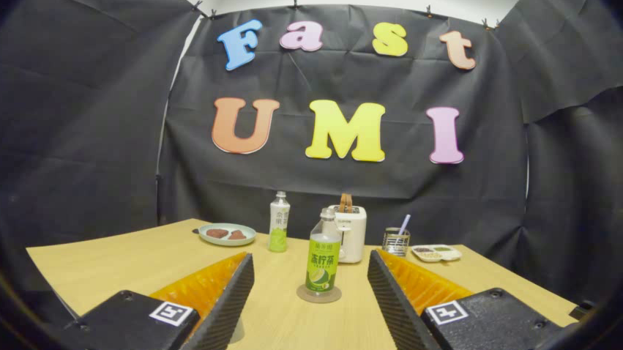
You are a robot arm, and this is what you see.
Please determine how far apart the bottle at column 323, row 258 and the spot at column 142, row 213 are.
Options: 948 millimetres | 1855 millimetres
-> 948 millimetres
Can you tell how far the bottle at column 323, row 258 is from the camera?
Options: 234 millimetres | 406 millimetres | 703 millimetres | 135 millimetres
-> 406 millimetres
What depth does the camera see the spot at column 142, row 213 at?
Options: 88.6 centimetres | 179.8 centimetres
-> 88.6 centimetres
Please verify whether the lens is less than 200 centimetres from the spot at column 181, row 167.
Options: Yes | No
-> Yes
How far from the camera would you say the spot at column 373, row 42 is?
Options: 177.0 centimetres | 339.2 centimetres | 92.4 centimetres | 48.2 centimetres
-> 92.4 centimetres
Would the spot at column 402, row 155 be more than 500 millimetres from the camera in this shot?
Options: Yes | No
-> Yes
